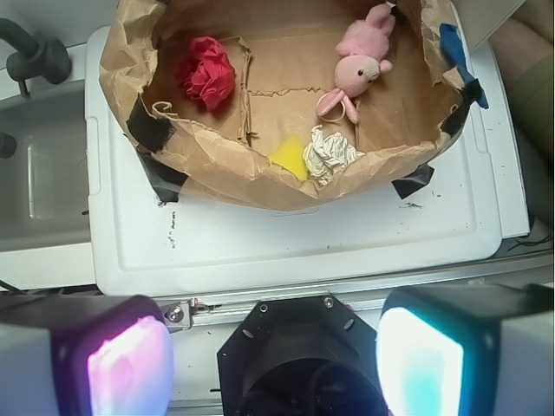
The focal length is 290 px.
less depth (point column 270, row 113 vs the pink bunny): pink bunny
